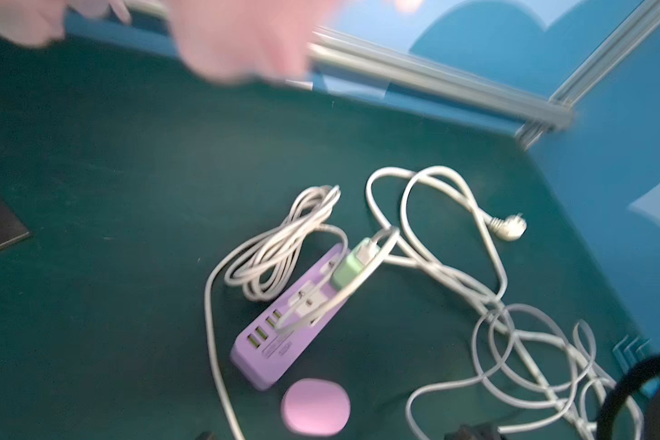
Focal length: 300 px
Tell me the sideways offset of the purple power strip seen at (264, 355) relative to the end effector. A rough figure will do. Centering the tool tip on the purple power strip seen at (264, 355) calls for a sideways translation of 6 cm to the left.
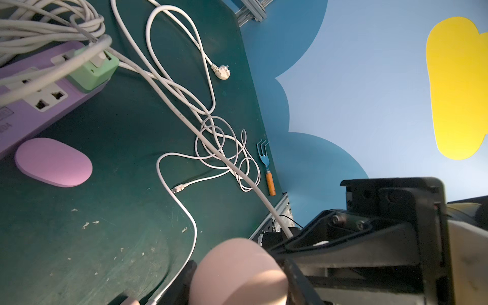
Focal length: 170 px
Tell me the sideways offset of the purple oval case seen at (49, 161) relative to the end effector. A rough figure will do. Centering the tool tip on the purple oval case seen at (49, 161) calls for a sideways translation of 20 cm to the left.
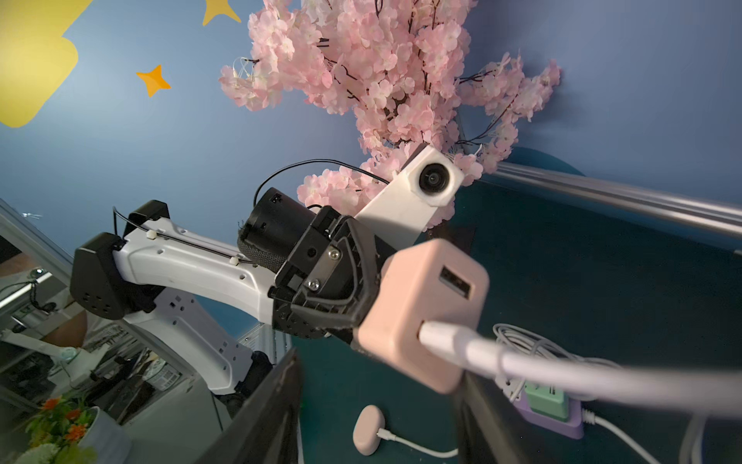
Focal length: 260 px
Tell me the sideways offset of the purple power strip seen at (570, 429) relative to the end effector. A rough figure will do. Centering the tool tip on the purple power strip seen at (570, 429) calls for a sideways translation of 24 cm to the right.
